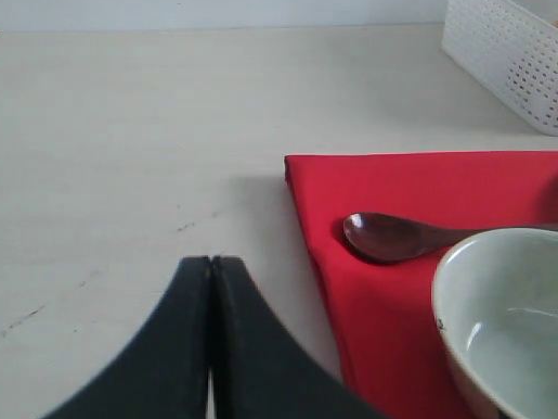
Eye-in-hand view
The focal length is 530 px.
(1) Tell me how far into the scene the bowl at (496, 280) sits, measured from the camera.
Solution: 29.2 cm
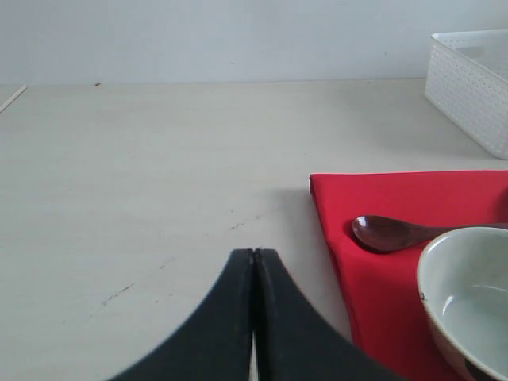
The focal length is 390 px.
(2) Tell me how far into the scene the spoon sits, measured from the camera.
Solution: 34.7 cm
